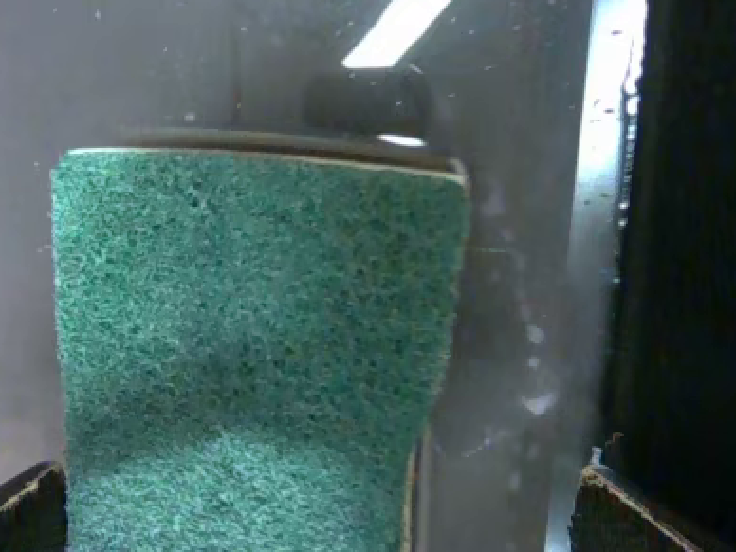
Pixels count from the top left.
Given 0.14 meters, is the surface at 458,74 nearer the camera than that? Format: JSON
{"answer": true}
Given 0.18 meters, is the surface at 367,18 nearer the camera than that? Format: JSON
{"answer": true}
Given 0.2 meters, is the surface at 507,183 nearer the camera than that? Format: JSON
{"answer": true}
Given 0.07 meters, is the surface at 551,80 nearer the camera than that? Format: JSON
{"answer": false}
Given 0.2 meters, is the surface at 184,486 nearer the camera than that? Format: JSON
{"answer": true}
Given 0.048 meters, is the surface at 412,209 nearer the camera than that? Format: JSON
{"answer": false}
